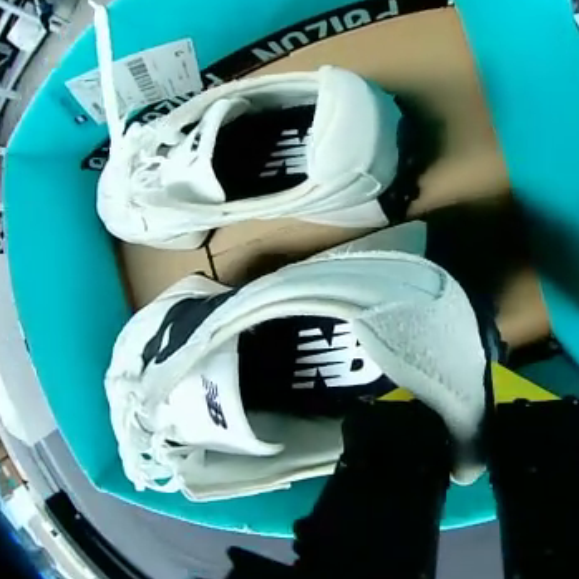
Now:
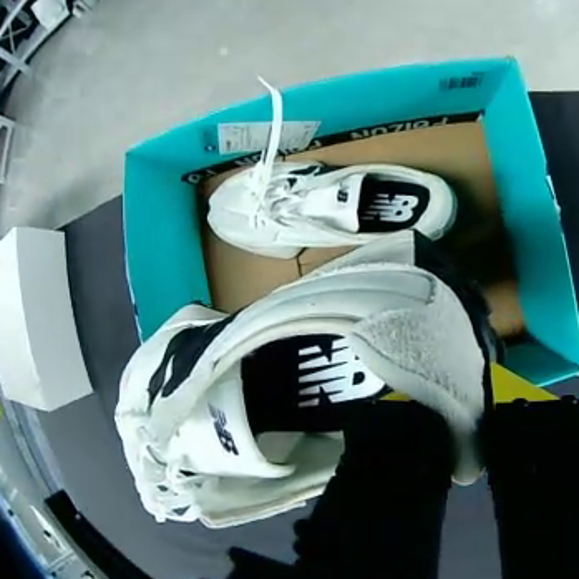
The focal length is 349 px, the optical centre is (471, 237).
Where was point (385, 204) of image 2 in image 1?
[294, 147]
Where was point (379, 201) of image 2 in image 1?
[284, 143]
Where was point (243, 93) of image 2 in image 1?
hidden
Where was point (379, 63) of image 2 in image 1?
hidden
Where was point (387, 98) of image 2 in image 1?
out of view
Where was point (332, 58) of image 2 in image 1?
hidden
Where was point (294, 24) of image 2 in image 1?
out of view
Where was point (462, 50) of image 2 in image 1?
out of view
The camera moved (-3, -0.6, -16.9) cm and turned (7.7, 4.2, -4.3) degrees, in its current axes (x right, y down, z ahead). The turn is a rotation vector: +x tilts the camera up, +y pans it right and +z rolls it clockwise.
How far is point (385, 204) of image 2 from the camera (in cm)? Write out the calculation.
Same point in image 1: (294, 147)
Lens distortion: too large to triangulate
Depth ≈ 35.9 cm
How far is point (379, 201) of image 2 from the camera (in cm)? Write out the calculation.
Same point in image 1: (284, 143)
Lens distortion: too large to triangulate
Depth ≈ 35.8 cm
